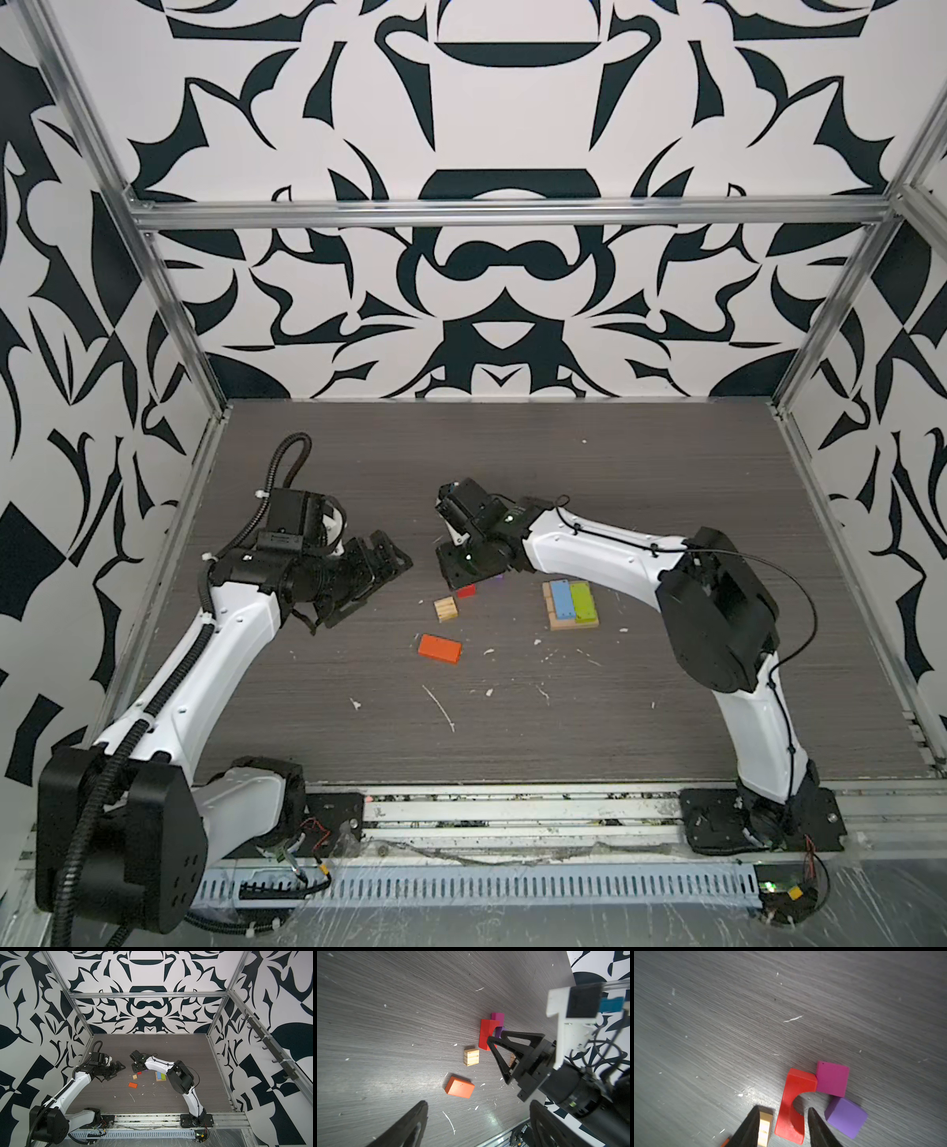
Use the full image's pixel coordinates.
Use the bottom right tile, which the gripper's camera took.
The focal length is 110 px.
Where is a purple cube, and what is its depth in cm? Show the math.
Location: (845, 1118)
Endpoints: (837, 1128), (853, 1103)
Apparent size = √((853 - 837)² + (1128 - 1103)²) = 30 px
Real size ≈ 3.1 cm
Depth = focal length × real size / apparent size = 110 × 3.1 / 30 = 11.4 cm
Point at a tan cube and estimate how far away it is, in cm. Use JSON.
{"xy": [765, 1127], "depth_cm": 12.8}
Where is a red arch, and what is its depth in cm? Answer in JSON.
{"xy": [794, 1086], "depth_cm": 10.7}
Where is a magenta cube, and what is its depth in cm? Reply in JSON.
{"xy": [831, 1079], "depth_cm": 11.4}
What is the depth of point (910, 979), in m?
0.113
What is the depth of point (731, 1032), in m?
0.150
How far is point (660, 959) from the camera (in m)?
0.169
